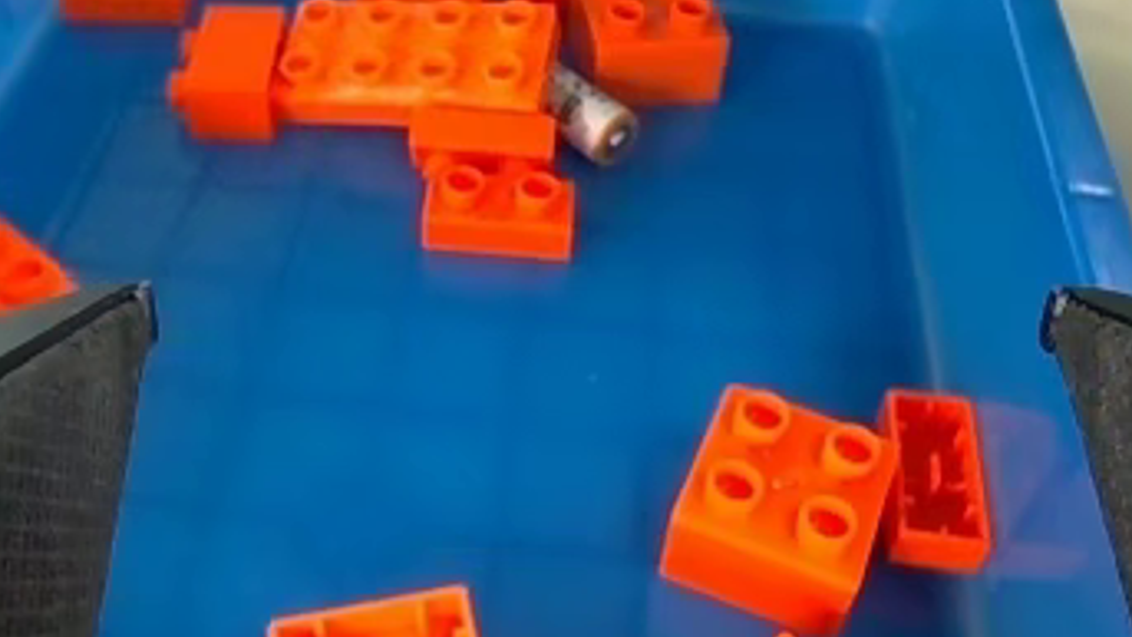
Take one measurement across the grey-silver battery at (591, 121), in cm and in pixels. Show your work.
True size: about 2.1 cm
Edge pixels: (548, 92), (630, 147)
Size in the image = sqrt((630 - 548)^2 + (147 - 92)^2) = 99 px
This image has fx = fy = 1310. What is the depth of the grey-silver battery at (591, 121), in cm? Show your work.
Distance = focal length * true size / size in the image = 1310 * 2.1 / 99 = 27.8 cm
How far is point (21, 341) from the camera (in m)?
0.079
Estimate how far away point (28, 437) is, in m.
0.076
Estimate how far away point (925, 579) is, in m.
0.206
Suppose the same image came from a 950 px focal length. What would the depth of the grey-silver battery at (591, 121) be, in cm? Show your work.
Distance = focal length * true size / size in the image = 950 * 2.1 / 99 = 20.2 cm
